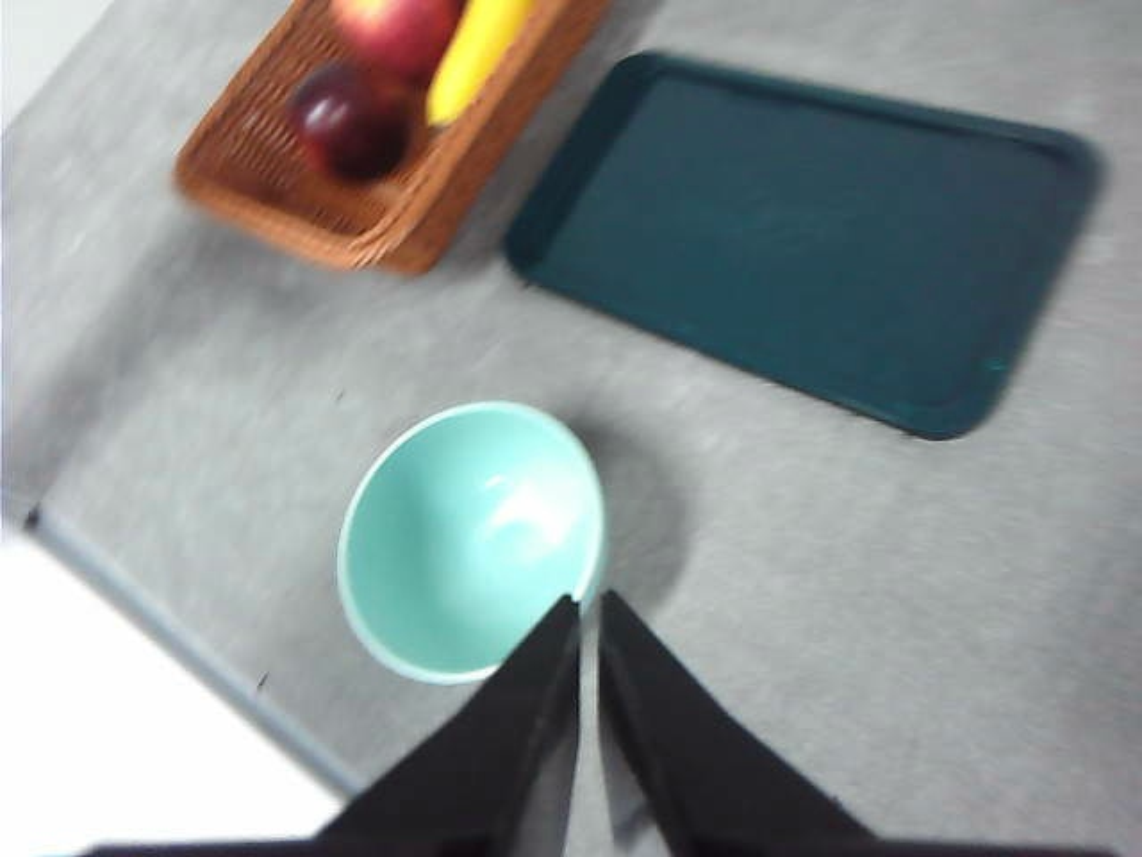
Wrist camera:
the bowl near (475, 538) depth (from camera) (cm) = 39.3
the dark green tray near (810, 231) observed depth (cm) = 39.8
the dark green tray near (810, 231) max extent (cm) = 27.0
